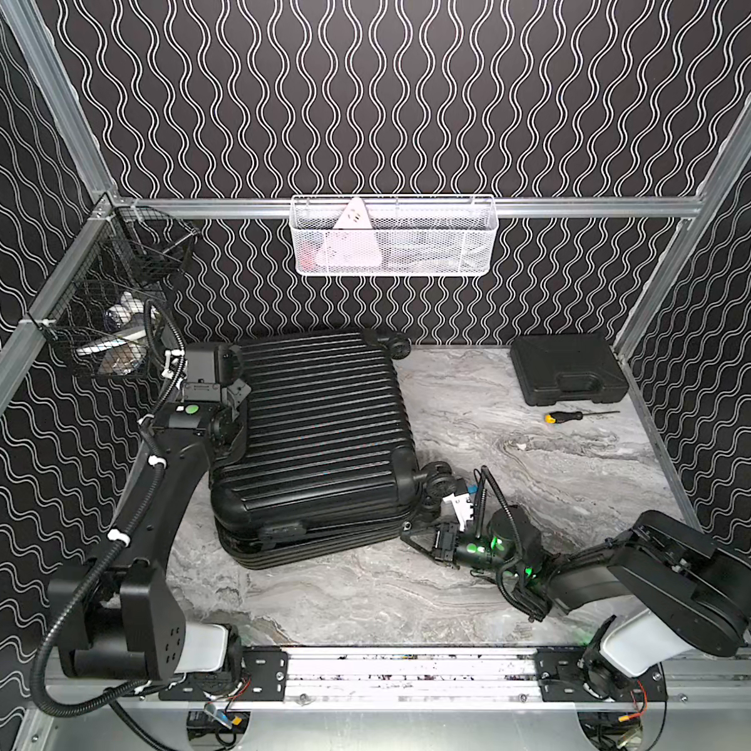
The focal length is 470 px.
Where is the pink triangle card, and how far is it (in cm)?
(353, 242), 87.5 cm
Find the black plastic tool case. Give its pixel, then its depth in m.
(578, 367), 1.098 m
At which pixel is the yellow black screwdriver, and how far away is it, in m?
(554, 417), 1.062 m
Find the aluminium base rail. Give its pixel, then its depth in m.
(483, 678), 0.771 m
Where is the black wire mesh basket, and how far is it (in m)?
(104, 314), 0.850 m
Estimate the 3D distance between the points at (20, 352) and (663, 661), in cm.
95.3
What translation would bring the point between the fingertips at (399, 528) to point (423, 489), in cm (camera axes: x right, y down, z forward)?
3.7, -7.5, -3.7
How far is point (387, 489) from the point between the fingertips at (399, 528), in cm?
9.8
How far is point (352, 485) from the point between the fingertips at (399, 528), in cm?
13.0
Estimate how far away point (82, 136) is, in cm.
83.0
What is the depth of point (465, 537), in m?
0.75
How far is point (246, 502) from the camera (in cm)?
74.1
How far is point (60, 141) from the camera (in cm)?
82.4
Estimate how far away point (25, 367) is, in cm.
68.2
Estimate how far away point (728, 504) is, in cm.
88.2
